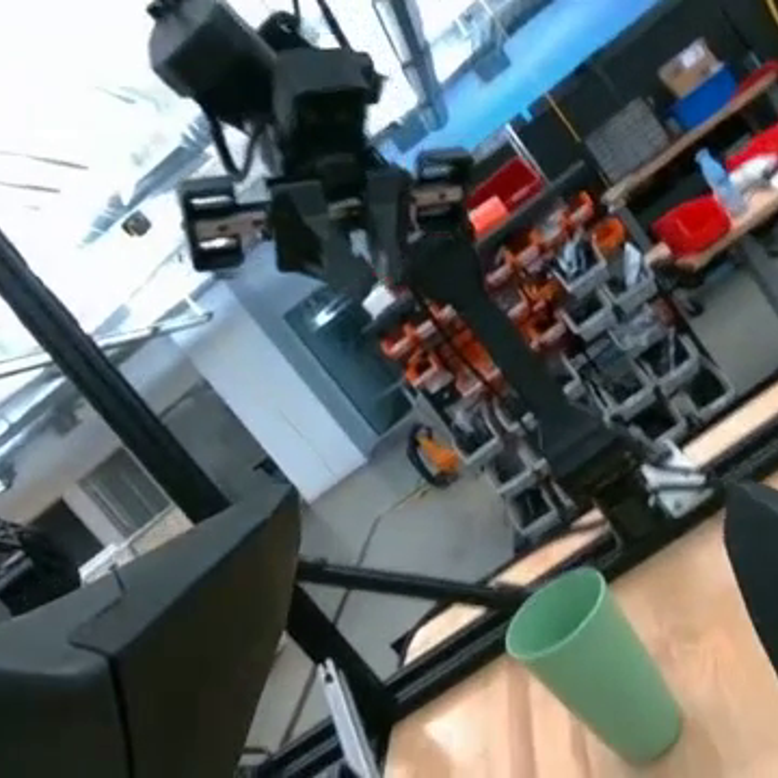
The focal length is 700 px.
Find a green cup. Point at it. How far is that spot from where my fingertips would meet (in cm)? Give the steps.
Where the fingertips would meet: at (511, 511), depth ≈ 10.9 cm
Green cup: at (573, 638), depth ≈ 46.2 cm
Forward = object depth - fingertip depth = 46.2 - 10.9 = 35.3 cm
Right of the fingertips ≈ 7.6 cm
Down from the fingertips ≈ 14.5 cm
Straight-line distance = √(forward² + right² + down²) = √(35.3² + 7.6² + 14.5²) = 38.9 cm
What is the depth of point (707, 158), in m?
2.322
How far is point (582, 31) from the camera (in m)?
4.436
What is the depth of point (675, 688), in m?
0.540
